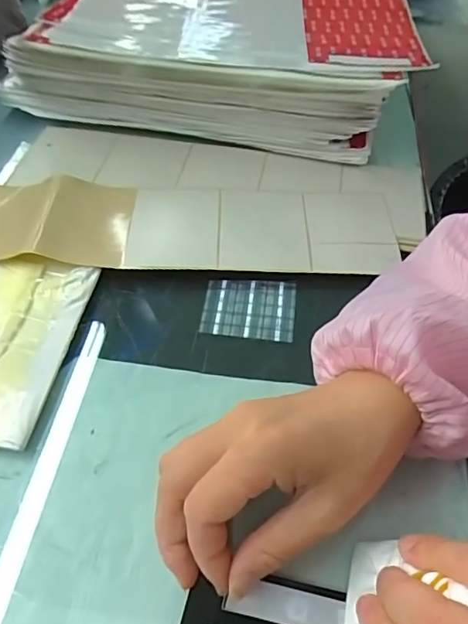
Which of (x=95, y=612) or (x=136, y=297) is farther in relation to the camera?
(x=136, y=297)

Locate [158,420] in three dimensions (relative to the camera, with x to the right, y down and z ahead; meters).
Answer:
(-0.045, 0.065, 0.297)

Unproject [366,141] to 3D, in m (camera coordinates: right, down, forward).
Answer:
(0.117, -0.149, 0.445)

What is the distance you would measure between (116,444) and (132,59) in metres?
0.300

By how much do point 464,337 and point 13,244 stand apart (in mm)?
312

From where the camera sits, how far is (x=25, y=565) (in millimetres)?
243

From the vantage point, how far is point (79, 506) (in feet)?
0.864

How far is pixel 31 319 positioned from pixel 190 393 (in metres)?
0.117

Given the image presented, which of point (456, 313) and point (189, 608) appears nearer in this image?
point (189, 608)

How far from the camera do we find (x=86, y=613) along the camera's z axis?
23.0cm

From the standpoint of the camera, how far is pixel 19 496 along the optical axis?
0.266 metres

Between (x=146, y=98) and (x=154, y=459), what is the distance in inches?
12.32

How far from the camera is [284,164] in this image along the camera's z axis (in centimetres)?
45.0

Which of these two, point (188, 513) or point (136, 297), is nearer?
point (188, 513)

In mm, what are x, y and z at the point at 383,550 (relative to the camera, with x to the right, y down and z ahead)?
(70, 112, 226)

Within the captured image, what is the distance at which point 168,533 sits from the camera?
224mm

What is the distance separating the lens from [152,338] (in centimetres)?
33.2

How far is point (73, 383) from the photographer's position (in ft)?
1.020

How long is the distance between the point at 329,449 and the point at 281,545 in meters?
0.048

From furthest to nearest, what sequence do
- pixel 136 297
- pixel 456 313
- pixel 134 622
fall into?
pixel 136 297, pixel 456 313, pixel 134 622

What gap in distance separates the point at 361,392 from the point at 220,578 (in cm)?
10.7

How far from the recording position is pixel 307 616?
0.220 metres

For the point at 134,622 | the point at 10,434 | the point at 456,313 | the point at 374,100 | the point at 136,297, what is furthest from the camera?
the point at 374,100
